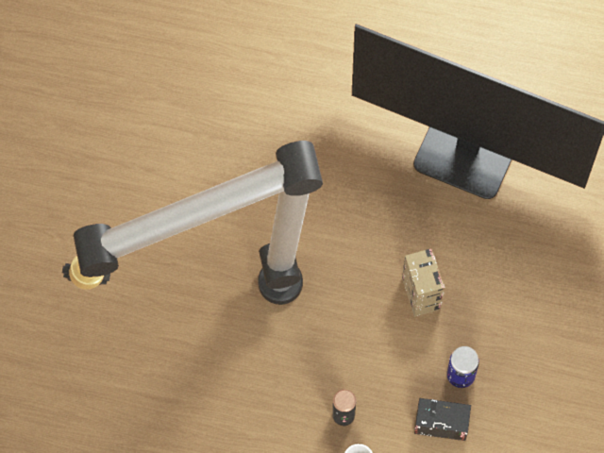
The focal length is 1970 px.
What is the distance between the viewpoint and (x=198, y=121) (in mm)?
4894

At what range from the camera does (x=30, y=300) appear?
4.728 m

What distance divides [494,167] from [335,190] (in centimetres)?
39.4

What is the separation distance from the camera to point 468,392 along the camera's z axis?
4641 mm

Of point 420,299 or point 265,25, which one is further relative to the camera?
point 265,25

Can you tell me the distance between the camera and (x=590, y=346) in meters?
4.680

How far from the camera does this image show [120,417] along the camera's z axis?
4.623 metres

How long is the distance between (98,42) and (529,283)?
1.245m

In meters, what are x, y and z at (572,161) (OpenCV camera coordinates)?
(0.634, -0.152, 4.607)

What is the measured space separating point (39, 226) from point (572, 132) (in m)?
1.315

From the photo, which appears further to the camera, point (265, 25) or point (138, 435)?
point (265, 25)

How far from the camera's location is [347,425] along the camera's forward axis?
4.608m

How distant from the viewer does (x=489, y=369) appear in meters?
4.661

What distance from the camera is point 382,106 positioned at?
15.686 feet

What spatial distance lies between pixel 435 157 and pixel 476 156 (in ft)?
0.327

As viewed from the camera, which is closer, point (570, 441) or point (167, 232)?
point (167, 232)

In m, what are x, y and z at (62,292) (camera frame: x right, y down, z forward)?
(-0.576, 0.158, 4.735)
